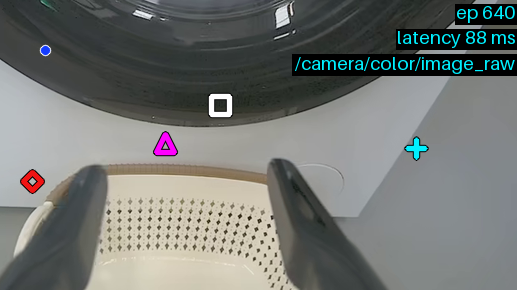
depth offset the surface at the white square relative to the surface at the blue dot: 62 mm
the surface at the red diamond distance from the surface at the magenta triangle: 174 mm
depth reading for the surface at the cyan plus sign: 820 mm
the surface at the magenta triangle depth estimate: 450 mm
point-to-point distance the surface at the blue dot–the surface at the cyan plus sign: 702 mm
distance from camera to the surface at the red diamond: 458 mm
